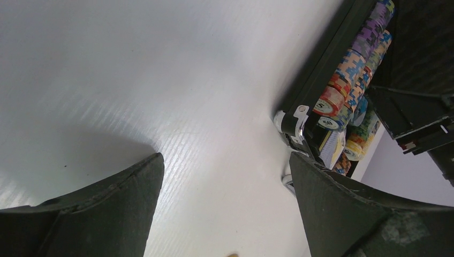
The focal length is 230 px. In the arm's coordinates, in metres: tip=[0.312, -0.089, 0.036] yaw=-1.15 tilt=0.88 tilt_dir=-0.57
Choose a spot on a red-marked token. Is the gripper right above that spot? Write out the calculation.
Red-marked token: at (331, 100)
Where the gripper would land: (195, 140)
Gap right in the image ~ 0.135 m
Gap up in the image ~ 0.008 m
Image right, in the arm's axes = (cos(yaw), sin(yaw)) = (cos(-1.15), sin(-1.15)) = (0.408, -0.913)
Image up, in the arm's axes = (-sin(yaw), cos(yaw)) = (0.913, 0.408)
Move = gap right * image right + gap up * image up = 0.135 * (0.408, -0.913) + 0.008 * (0.913, 0.408) = (0.062, -0.120) m
Target = tip + move = (0.312, -0.089) + (0.062, -0.120) = (0.374, -0.209) m
Length of the move = sqrt(0.062**2 + (-0.120)**2) = 0.135 m
Lined up (within 0.02 m)? 0.135 >= 0.02, so no
